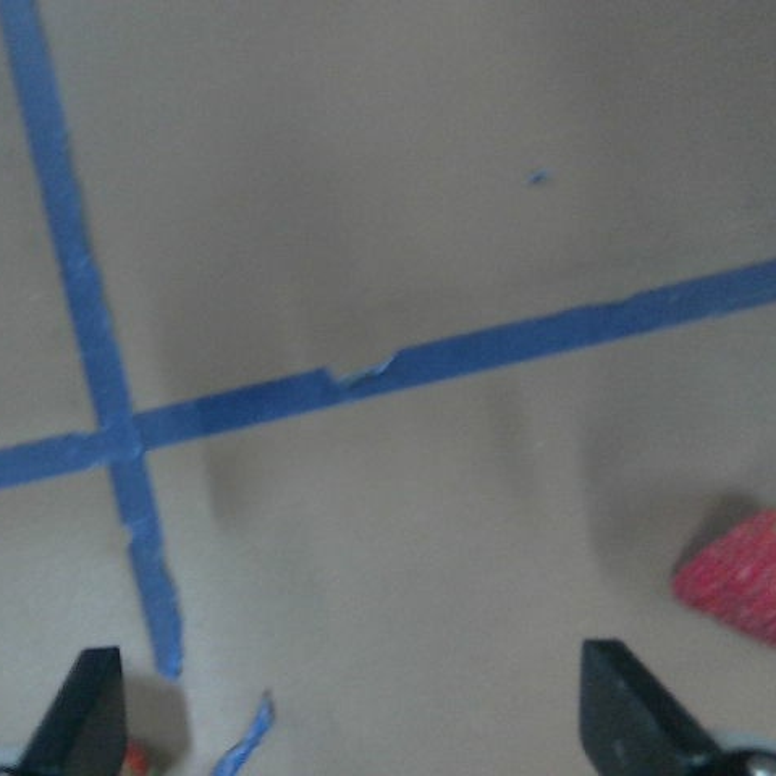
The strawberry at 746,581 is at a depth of 165 millimetres.
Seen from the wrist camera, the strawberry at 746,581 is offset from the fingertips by 89 millimetres to the right.
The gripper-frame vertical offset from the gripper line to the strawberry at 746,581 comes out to 15 millimetres up.
